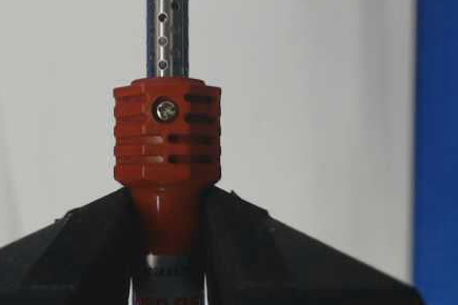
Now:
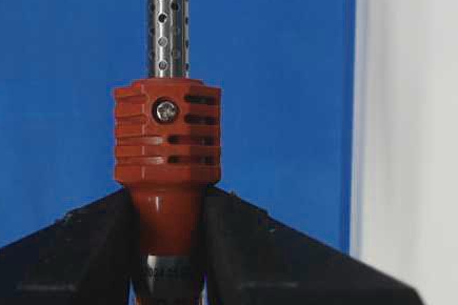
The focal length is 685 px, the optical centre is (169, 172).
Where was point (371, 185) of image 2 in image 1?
out of view
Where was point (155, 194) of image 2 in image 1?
moved
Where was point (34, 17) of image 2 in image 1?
out of view
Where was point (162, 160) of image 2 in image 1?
moved
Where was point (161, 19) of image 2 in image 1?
moved
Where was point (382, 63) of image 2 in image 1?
out of view
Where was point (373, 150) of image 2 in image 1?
out of view
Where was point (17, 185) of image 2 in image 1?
out of view
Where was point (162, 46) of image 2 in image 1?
moved
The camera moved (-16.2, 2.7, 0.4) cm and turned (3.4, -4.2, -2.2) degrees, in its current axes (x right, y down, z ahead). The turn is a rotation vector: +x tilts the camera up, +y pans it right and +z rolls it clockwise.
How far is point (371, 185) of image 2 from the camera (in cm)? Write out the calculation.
In image 1: out of view, so can't triangulate
Estimated depth ≈ 32.7 cm
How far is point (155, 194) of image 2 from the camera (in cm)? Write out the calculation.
In image 1: it moved, so can't triangulate
Estimated depth ≈ 14.8 cm
